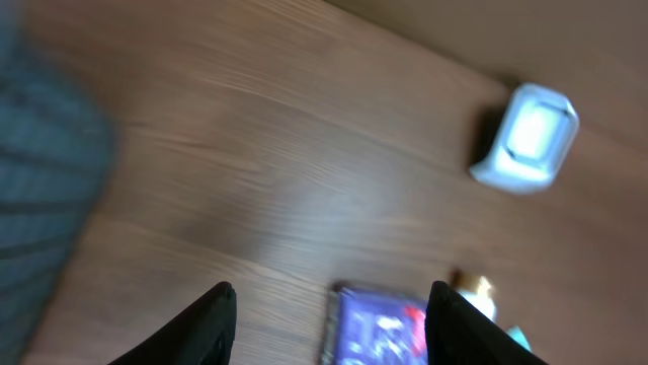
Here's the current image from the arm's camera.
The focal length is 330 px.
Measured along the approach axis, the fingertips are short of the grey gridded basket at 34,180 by 14.3 cm.
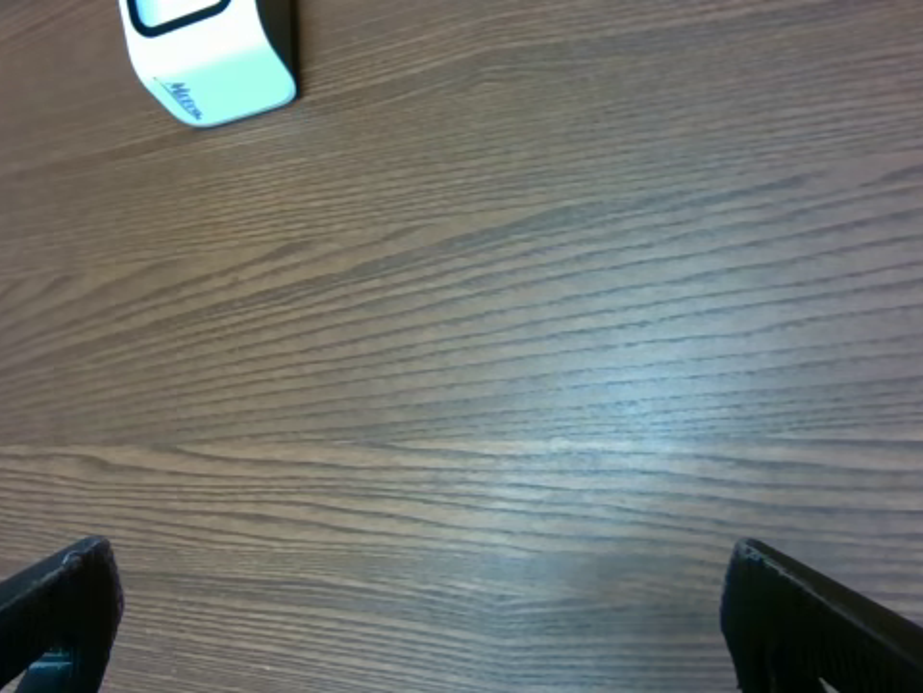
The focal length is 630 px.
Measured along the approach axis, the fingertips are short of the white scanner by 31.8 cm.
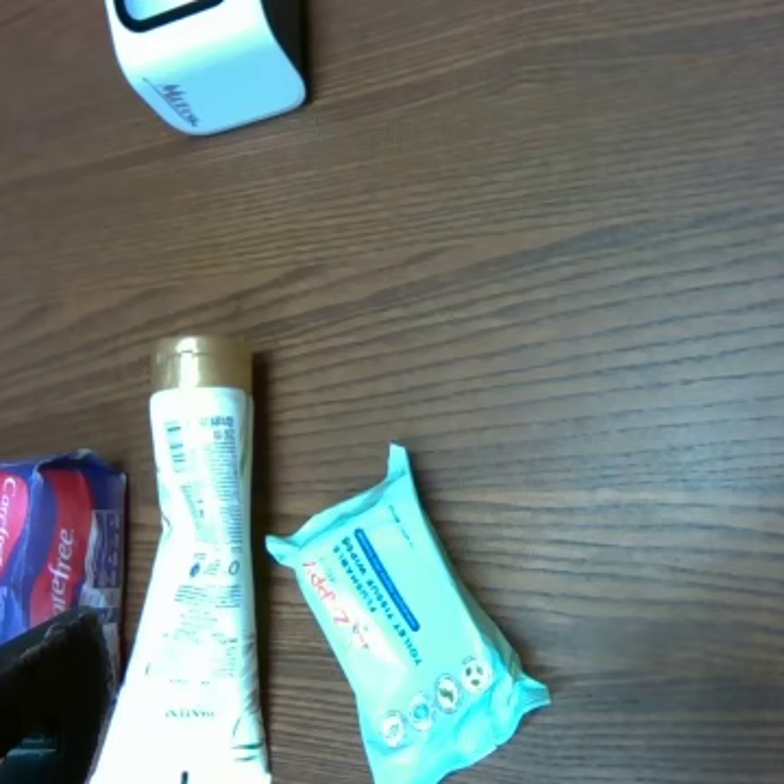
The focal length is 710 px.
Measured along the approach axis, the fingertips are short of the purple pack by 19.7 cm.
